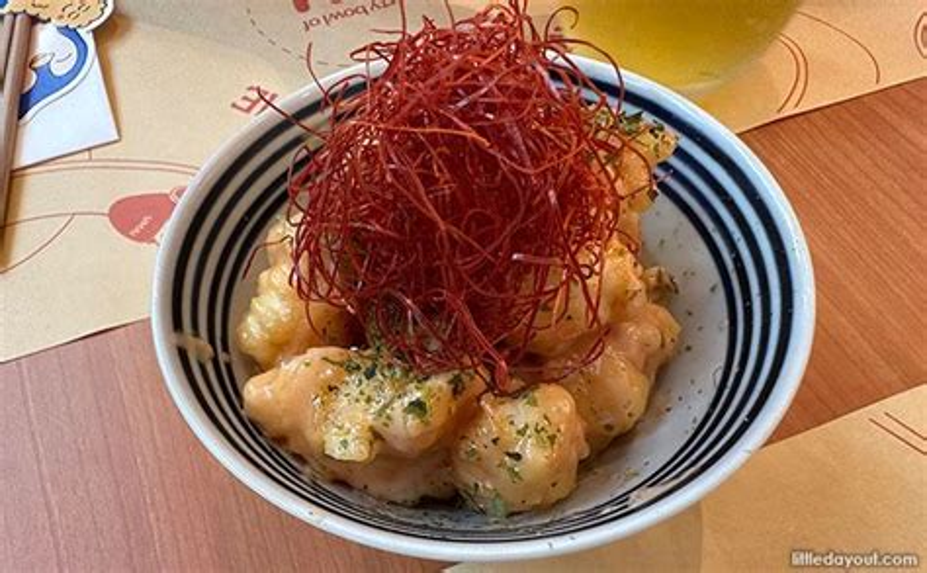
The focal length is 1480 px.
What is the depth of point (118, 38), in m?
0.428
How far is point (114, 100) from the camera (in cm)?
41.0
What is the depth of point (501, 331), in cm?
30.9
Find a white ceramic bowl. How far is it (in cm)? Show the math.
Pixel: (628, 476)
Endpoints: (159, 347), (810, 335)
Span in the image = sqrt((810 - 159)**2 + (347 - 335)**2) = 651 px
Physical span ~ 13.8 cm
Distance = focal length * physical span / span in the image = 1480 * 13.8 / 651 = 31.4 cm
